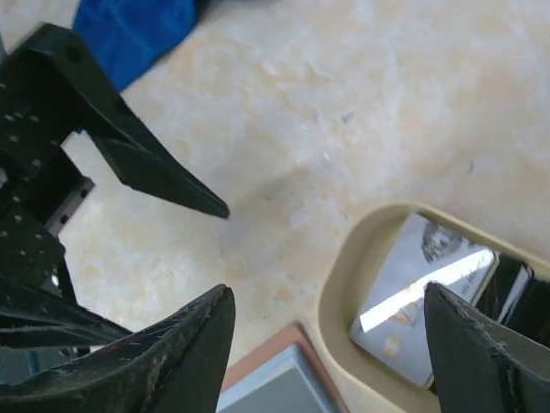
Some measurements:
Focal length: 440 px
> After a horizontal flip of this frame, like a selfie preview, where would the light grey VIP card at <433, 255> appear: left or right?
Left.
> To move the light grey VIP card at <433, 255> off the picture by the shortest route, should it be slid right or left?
Right.
